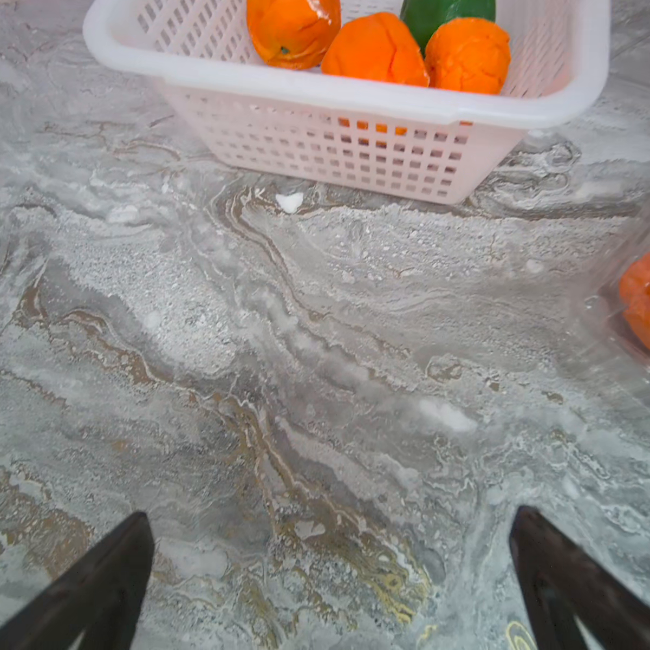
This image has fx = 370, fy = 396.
vertical error from the gripper axis to the white basket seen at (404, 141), wrist view (m; count up as positive): +0.079
the large orange seen at (375, 50) above/below tool axis (wrist cam) (m; use signs: + is up): +0.125
the white basket horizontal side vs hand: right
the white basket forward distance from tips along the gripper's axis (m): 0.157
the large orange seen at (375, 50) horizontal side vs hand: right
the large orange seen at (375, 50) along-axis distance ahead of gripper (m): 0.211
